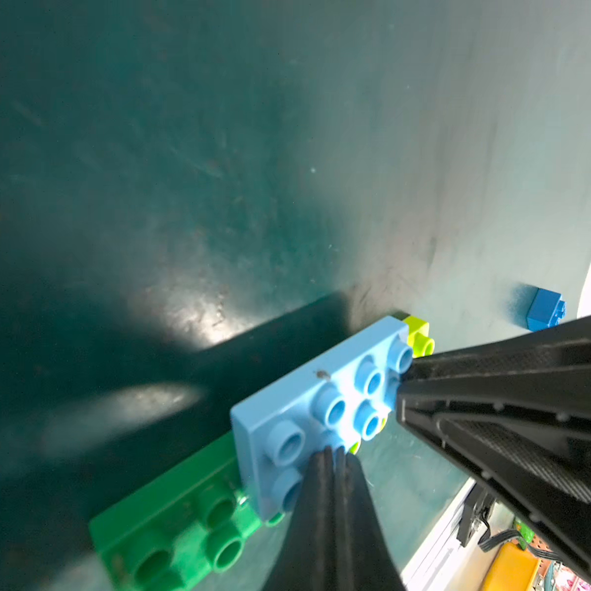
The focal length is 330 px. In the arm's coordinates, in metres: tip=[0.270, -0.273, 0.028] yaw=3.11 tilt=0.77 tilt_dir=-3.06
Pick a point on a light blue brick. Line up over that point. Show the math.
Light blue brick: at (317, 409)
Going straight down, the gripper lands at: (290, 431)
Offset right in the picture ~ -0.003 m
Offset up in the picture ~ 0.022 m
Picture right, in the arm's axes = (cos(yaw), sin(yaw)) = (cos(3.11), sin(3.11)) = (-1.000, 0.032)
Picture up, in the arm's axes = (-sin(yaw), cos(yaw)) = (-0.032, -1.000)
Move = offset right * picture right + offset up * picture up = -0.003 * (-1.000, 0.032) + 0.022 * (-0.032, -1.000) = (0.002, -0.022) m
Goal = tip + move = (0.270, -0.273) + (0.002, -0.022) = (0.272, -0.295) m
Length of the move = sqrt(0.002**2 + (-0.022)**2) = 0.022 m
Lined up before the move (within 0.02 m)? 0.022 >= 0.02, so no
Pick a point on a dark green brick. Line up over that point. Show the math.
Dark green brick: at (174, 526)
Going straight down, the gripper lands at: (290, 431)
Offset right in the picture ~ -0.040 m
Offset up in the picture ~ 0.008 m (measured parallel to the ground, though from here the point appears below the landing spot)
Picture right, in the arm's axes = (cos(yaw), sin(yaw)) = (cos(3.11), sin(3.11)) = (-1.000, 0.032)
Picture up, in the arm's axes = (-sin(yaw), cos(yaw)) = (-0.032, -1.000)
Move = offset right * picture right + offset up * picture up = -0.040 * (-1.000, 0.032) + 0.008 * (-0.032, -1.000) = (0.040, -0.009) m
Goal = tip + move = (0.270, -0.273) + (0.040, -0.009) = (0.310, -0.282) m
Length of the move = sqrt(0.040**2 + (-0.009)**2) = 0.041 m
Lined up before the move (within 0.02 m)? 0.041 >= 0.02, so no
